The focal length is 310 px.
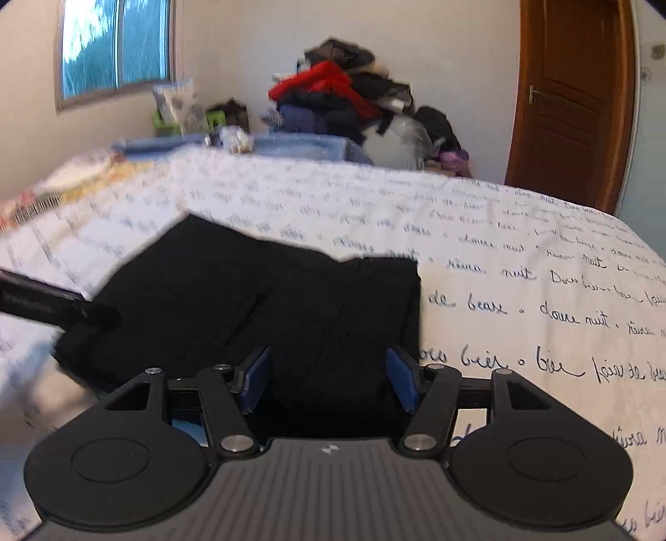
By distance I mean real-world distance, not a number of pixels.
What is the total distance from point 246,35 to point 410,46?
1.479m

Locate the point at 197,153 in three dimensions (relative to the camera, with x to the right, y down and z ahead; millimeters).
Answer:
(-385, -369, 788)

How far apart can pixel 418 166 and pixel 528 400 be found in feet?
6.515

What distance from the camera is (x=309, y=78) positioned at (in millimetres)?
1592

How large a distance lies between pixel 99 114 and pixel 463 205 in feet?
8.366

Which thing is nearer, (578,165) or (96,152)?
(96,152)

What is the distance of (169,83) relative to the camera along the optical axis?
83.66 inches

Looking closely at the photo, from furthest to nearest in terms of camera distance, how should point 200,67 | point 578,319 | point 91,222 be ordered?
point 200,67 → point 91,222 → point 578,319

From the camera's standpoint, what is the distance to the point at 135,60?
1.769m

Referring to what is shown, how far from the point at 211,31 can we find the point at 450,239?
3272 millimetres

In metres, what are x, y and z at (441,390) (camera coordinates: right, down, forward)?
(0.031, 0.031, 0.079)

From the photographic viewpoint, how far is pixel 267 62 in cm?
220.1

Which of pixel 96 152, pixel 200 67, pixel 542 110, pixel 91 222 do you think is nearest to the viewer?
pixel 91 222

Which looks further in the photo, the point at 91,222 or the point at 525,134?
the point at 525,134

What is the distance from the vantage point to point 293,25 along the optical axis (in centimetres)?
193.6

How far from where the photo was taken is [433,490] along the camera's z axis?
0.139 feet

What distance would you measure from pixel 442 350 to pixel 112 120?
8.754 feet

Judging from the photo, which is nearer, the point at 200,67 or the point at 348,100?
the point at 348,100

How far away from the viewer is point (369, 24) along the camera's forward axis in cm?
175.1

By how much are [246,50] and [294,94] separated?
120.0 centimetres

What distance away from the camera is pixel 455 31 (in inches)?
61.70

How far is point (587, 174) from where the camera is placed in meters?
1.631

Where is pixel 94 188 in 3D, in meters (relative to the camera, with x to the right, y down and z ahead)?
(-0.783, -0.305, 0.779)
